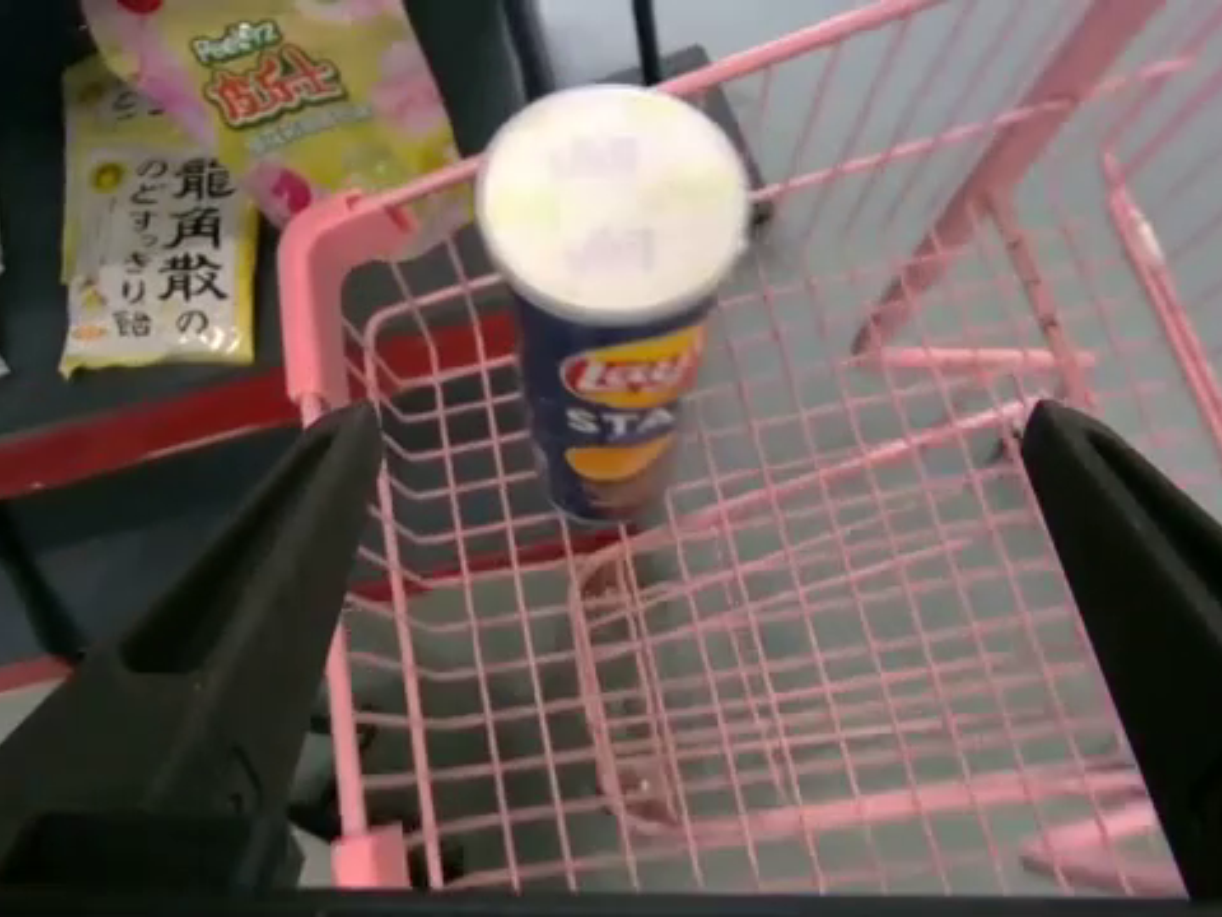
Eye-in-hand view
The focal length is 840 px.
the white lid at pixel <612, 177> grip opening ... 65 millimeters.
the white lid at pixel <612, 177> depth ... 204 millimeters.
